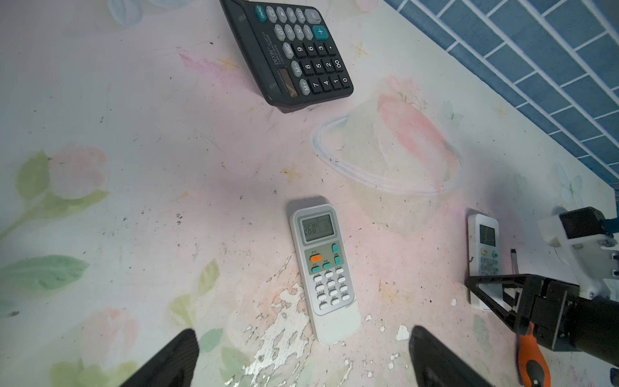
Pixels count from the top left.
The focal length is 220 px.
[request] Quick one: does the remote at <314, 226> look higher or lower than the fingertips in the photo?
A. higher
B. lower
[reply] A
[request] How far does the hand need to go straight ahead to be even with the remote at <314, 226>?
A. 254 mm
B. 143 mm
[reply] B
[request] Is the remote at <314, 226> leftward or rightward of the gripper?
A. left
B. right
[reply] B
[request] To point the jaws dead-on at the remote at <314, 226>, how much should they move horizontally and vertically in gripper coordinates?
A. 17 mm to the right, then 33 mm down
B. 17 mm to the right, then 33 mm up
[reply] A
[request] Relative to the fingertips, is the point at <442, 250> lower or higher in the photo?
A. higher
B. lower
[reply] A
